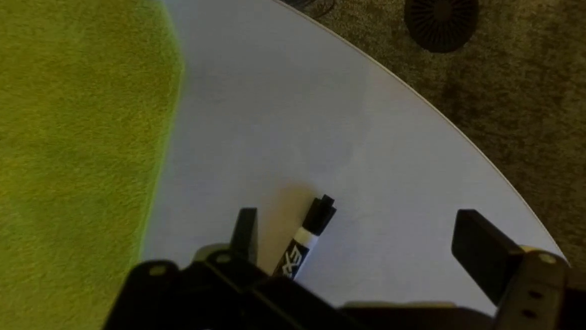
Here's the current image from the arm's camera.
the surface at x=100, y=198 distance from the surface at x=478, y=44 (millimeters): 963
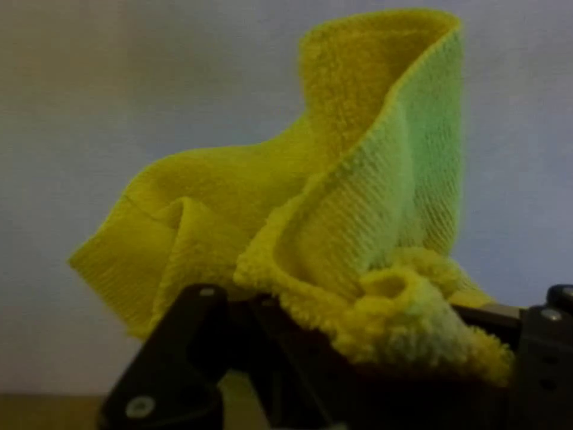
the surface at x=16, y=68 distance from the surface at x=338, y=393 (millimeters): 271
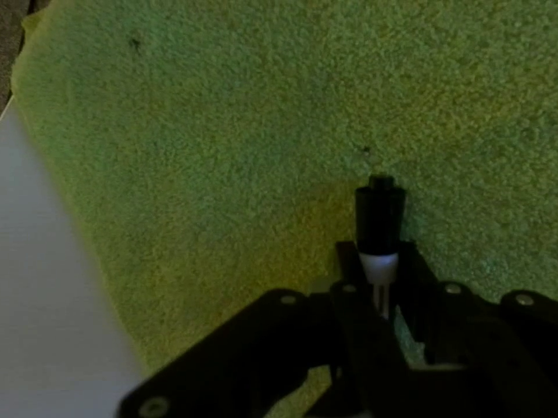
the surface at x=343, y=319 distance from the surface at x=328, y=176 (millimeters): 76
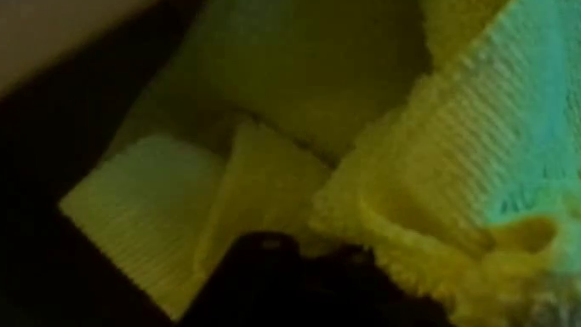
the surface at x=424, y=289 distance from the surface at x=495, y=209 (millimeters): 23
